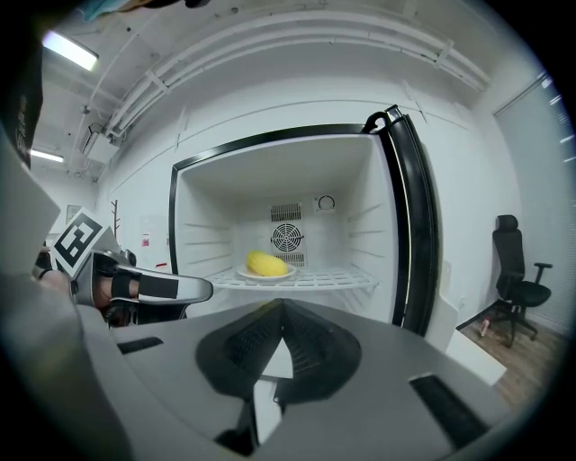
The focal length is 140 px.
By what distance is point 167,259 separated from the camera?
2.783 ft

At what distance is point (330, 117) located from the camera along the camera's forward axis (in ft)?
2.774

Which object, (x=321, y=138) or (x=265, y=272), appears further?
(x=265, y=272)

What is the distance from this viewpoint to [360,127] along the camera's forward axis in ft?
0.557

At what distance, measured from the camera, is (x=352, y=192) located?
29.4 cm

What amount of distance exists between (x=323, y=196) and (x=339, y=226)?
0.321ft

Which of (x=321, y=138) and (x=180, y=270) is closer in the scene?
(x=321, y=138)

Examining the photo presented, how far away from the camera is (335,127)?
176 millimetres

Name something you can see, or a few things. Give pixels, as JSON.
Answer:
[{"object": "black office chair", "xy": [519, 269]}]

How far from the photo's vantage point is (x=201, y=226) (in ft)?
0.943

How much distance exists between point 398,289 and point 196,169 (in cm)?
40.4

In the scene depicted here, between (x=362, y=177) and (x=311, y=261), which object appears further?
(x=311, y=261)

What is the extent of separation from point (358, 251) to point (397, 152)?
21.4 centimetres

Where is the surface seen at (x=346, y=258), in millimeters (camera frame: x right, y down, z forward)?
(173, 81, 356)

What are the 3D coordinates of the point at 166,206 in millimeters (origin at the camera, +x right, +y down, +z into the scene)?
(-1153, -227, 1064)

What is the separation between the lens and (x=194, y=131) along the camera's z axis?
41.51 inches

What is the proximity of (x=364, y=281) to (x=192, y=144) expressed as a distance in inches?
64.30

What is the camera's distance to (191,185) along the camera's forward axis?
257mm
